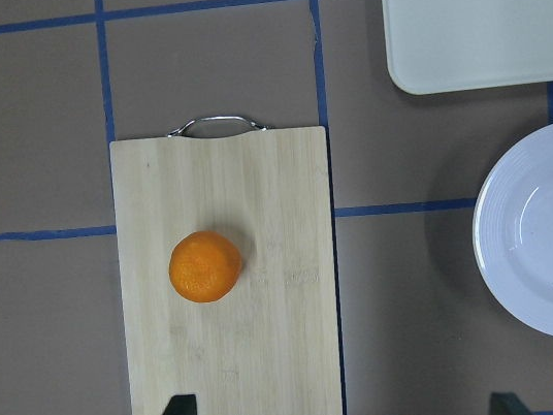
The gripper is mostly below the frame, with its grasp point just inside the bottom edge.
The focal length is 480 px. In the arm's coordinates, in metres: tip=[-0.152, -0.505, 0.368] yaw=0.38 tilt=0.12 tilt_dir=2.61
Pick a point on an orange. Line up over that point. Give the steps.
Orange: pixel (206, 262)
Where the gripper would land: (340, 277)
Offset right in the image ≈ -0.129 m
Offset up in the image ≈ 0.025 m
Image right, in the arm's axes = (cos(yaw), sin(yaw)) = (cos(0.38), sin(0.38)) = (0.929, 0.371)
Image up, in the arm's axes = (-sin(yaw), cos(yaw)) = (-0.371, 0.929)
Move = offset right * image right + offset up * image up = -0.129 * (0.929, 0.371) + 0.025 * (-0.371, 0.929) = (-0.129, -0.025) m
Target = tip + move = (-0.152, -0.505) + (-0.129, -0.025) = (-0.281, -0.530) m
Distance to move = sqrt((-0.129)^2 + (-0.025)^2) = 0.131 m
Lined up to begin with (within 0.02 m)? 0.131 >= 0.02, so no
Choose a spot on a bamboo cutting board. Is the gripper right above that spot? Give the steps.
Bamboo cutting board: pixel (254, 351)
Where the gripper would land: (340, 277)
Offset right in the image ≈ -0.098 m
Offset up in the image ≈ -0.083 m
Image right, in the arm's axes = (cos(yaw), sin(yaw)) = (cos(0.38), sin(0.38)) = (0.929, 0.371)
Image up, in the arm's axes = (-sin(yaw), cos(yaw)) = (-0.371, 0.929)
Move = offset right * image right + offset up * image up = -0.098 * (0.929, 0.371) + (-0.083) * (-0.371, 0.929) = (-0.060, -0.113) m
Target = tip + move = (-0.152, -0.505) + (-0.060, -0.113) = (-0.212, -0.618) m
Distance to move = sqrt((-0.060)^2 + (-0.113)^2) = 0.128 m
Lined up (within 0.02 m)? 0.128 >= 0.02, so no
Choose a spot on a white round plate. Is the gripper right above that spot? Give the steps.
White round plate: pixel (552, 206)
Where the gripper would land: (340, 277)
Offset right in the image ≈ 0.224 m
Offset up in the image ≈ 0.074 m
Image right, in the arm's axes = (cos(yaw), sin(yaw)) = (cos(0.38), sin(0.38)) = (0.929, 0.371)
Image up, in the arm's axes = (-sin(yaw), cos(yaw)) = (-0.371, 0.929)
Move = offset right * image right + offset up * image up = 0.224 * (0.929, 0.371) + 0.074 * (-0.371, 0.929) = (0.181, 0.152) m
Target = tip + move = (-0.152, -0.505) + (0.181, 0.152) = (0.029, -0.353) m
Distance to move = sqrt(0.181^2 + 0.152^2) = 0.236 m
Lined up (within 0.02 m)? 0.236 >= 0.02, so no
